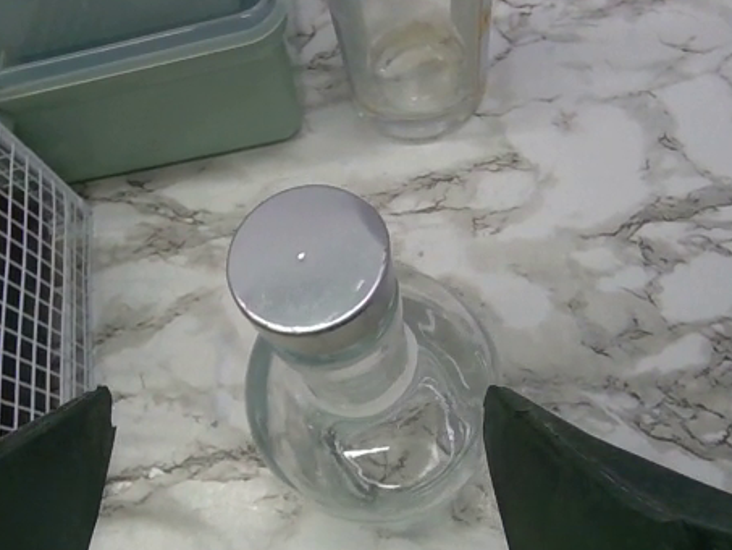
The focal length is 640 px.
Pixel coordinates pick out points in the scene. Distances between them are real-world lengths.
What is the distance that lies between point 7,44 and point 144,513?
0.876 ft

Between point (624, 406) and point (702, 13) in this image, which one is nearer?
point (624, 406)

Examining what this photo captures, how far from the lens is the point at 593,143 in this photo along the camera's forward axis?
1.315 feet

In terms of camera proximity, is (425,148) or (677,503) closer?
(677,503)

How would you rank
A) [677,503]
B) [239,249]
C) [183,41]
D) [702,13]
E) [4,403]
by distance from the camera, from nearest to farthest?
[677,503]
[239,249]
[4,403]
[183,41]
[702,13]

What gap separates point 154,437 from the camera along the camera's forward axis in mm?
361

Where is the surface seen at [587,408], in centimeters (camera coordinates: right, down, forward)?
(11.6, 7.1, 33.7)

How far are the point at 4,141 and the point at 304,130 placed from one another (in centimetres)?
18.6

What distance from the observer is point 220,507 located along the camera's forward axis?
34.0 cm

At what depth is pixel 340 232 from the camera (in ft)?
0.404

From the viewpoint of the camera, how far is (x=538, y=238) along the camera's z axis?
38.0 centimetres

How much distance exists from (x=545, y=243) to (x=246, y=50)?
198mm

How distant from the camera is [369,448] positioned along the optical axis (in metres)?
0.207

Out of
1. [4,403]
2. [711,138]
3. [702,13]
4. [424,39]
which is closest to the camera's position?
[4,403]

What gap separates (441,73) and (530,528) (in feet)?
0.997

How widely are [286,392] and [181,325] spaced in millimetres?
199

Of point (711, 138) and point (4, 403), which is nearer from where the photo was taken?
point (4, 403)

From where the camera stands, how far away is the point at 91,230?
42.5 cm

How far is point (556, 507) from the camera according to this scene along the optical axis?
4.04 inches

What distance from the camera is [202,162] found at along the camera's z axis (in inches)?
17.19

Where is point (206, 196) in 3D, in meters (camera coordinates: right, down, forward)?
(-0.108, -0.053, 0.425)

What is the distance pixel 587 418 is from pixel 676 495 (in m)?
0.268

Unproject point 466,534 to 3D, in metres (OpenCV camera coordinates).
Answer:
(0.051, 0.133, 0.319)
